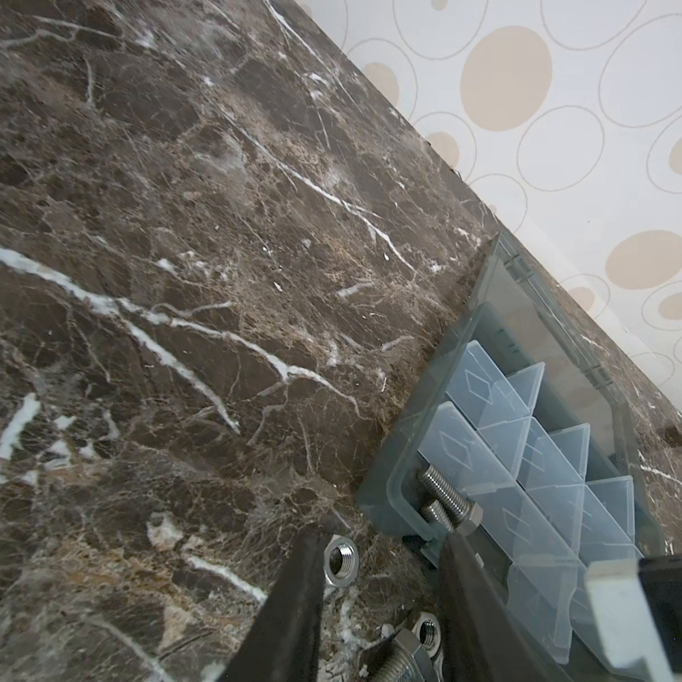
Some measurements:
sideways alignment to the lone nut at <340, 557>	left: 0.02 m
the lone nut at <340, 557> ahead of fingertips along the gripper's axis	0.09 m
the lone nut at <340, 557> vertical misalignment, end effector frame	down: 0.12 m
